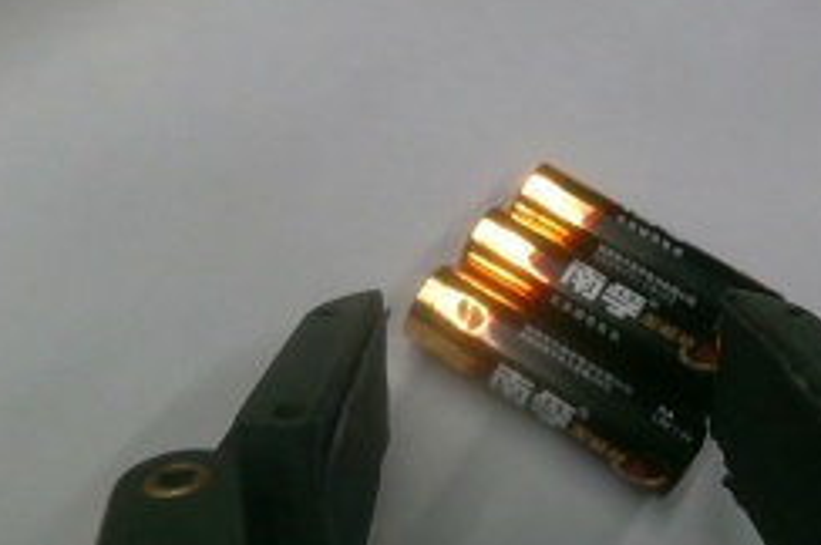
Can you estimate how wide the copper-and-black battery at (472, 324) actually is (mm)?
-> 13 millimetres.
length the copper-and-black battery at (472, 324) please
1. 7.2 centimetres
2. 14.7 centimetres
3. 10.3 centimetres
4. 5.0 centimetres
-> 4
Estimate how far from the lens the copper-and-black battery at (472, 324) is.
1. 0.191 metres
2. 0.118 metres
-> 2
